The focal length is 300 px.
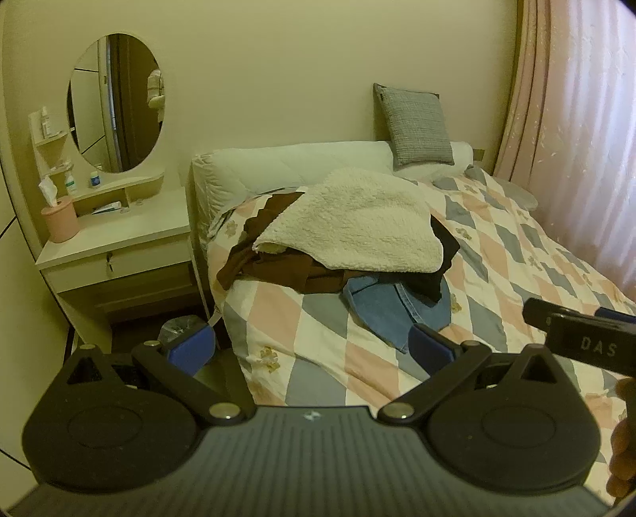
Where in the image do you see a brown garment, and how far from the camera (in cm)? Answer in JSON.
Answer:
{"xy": [274, 271], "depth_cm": 75.9}

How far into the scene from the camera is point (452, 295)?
0.801m

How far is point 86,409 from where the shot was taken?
0.156ft

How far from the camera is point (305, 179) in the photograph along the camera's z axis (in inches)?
45.61

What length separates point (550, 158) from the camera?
4.793 ft

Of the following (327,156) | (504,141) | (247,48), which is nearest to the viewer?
(247,48)

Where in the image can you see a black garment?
(448,244)

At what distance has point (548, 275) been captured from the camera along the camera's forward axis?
90.7 cm

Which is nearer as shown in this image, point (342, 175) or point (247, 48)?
point (342, 175)

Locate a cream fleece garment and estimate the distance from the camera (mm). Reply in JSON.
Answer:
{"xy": [358, 223], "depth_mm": 799}

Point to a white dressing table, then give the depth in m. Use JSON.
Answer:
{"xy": [119, 239], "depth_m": 0.815}

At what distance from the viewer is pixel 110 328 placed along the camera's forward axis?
47.83 inches

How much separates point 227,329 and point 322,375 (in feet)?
0.998

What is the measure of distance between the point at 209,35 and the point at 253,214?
0.742 m

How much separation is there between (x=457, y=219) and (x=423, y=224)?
0.388m

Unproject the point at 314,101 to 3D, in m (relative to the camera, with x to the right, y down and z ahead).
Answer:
(0.007, -0.679, 1.195)

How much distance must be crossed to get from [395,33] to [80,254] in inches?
64.99

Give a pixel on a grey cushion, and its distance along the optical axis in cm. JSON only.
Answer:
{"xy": [417, 123], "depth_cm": 127.9}

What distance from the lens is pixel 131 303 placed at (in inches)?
46.71

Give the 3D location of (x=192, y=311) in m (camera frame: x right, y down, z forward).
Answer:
(-0.576, 0.277, 1.319)

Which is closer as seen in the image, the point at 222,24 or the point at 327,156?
the point at 222,24

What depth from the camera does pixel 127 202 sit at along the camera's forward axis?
998mm
